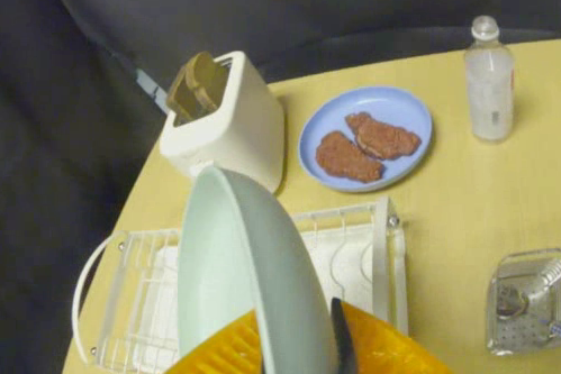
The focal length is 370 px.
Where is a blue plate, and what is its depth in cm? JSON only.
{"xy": [386, 102], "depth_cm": 56.9}
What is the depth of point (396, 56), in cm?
79.4
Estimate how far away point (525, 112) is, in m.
0.466
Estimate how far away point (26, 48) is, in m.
0.581
